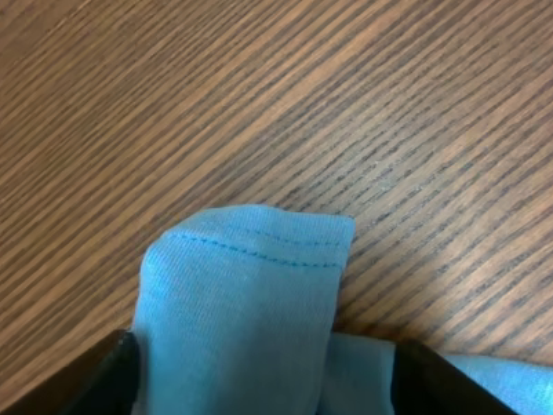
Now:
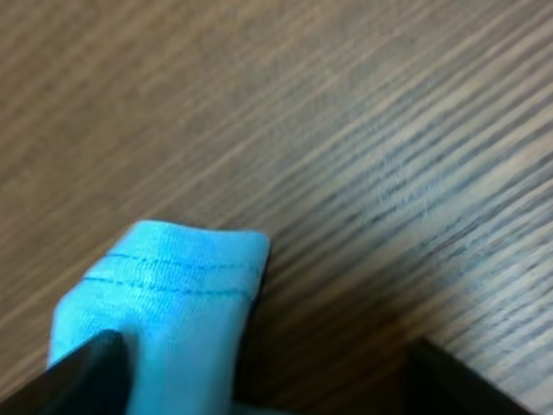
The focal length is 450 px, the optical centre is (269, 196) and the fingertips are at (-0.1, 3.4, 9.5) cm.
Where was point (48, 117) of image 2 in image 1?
[1, 37]
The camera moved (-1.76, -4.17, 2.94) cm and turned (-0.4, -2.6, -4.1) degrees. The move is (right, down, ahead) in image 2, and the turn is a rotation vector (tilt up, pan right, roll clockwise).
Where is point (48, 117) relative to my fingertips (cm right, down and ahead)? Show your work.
Same point in image 1: (1, 37)
Lens distortion: small
Without the rotation = (1, 37) rotated by (0.4, 2.6, 4.1) degrees = (39, 20)
Disparity in y = 20 − 117 = -97 px
Pixels from centre = 20 − 196 = -176 px
Depth = (focal length × move down − pixels from centre × move ahead) ÷ disparity = (450 × (-4.17) − (-176) × 2.94) ÷ (-97) = (-1876.5 − (-517.44)) ÷ (-97) = -1359.06 ÷ (-97) = 14.0 cm
Right of the camera = (x − centre x) × depth ÷ focal length = (48 − 269) × 14.0 ÷ 450 = -6.9 cm
Down from the camera = (y − centre y) × depth ÷ focal length = (117 − 196) × 14.0 ÷ 450 = -2.5 cm
Offset = (right, down, depth) − fingertips = (-6.9, -2.5, 14.0) − (-0.1, 3.4, 9.5) = (-6.8, -5.9, 4.5) cm
Between the fingers? no
